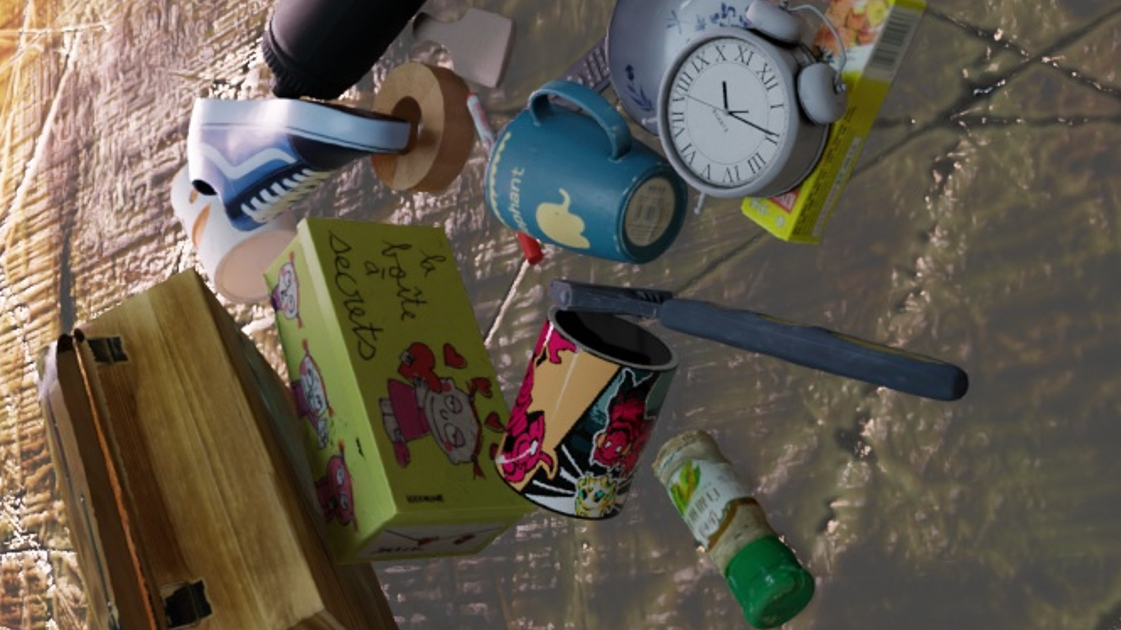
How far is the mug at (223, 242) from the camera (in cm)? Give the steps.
Edge pixels: (170, 187), (289, 244)
Real size ≈ 10.6 cm
Size in pixels = √((289 − 170)² + (244 − 187)²) = 132 px
Focal length ≈ 1550 px
Depth = focal length × real size / size in pixels = 1550 × 10.6 / 132 = 124.5 cm
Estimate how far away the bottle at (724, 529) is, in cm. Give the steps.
Edge pixels: (666, 441), (793, 618)
Real size ≈ 11.8 cm
Size in pixels = √((793 − 666)² + (618 − 441)²) = 218 px
Depth = focal length × real size / size in pixels = 1550 × 11.8 / 218 = 83.9 cm
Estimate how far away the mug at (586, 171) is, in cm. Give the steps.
Edge pixels: (511, 119), (663, 254)
Real size ≈ 12.1 cm
Size in pixels = √((663 − 511)² + (254 − 119)²) = 203 px
Depth = focal length × real size / size in pixels = 1550 × 12.1 / 203 = 92.4 cm
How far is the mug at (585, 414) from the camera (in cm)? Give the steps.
Edge pixels: (622, 318), (546, 510)
Real size ≈ 12.4 cm
Size in pixels = √((622 − 546)² + (510 − 318)²) = 206 px
Depth = focal length × real size / size in pixels = 1550 × 12.4 / 206 = 93.3 cm
